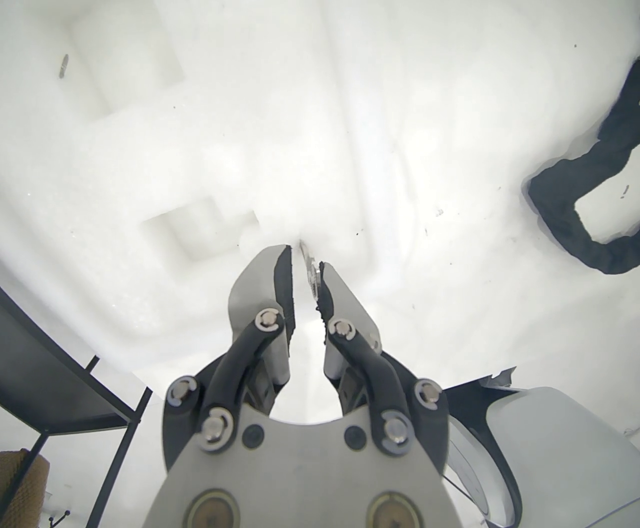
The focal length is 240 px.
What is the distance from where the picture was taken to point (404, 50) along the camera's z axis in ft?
0.41

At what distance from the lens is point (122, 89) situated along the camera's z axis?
10.9 centimetres

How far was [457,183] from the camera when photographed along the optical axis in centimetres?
16.8

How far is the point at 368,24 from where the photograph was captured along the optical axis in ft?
0.39

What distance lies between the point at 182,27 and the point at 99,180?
74 millimetres

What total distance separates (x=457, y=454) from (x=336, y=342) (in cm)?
55.2

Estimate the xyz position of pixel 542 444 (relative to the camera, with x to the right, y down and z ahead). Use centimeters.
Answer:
(33.1, 26.6, 33.2)

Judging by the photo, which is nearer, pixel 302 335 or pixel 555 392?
pixel 302 335

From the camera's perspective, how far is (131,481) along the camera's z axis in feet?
5.33

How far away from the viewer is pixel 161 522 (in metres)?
0.04

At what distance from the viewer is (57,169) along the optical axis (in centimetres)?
9.4

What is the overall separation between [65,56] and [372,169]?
6.45 inches

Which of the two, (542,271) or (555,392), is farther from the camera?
(555,392)

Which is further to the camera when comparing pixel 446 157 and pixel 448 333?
pixel 448 333

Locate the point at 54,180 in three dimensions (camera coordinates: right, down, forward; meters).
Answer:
(-0.122, -0.039, 0.096)

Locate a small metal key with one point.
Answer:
(311, 273)

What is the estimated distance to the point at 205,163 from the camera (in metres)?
0.11

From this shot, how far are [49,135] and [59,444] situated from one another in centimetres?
251.9
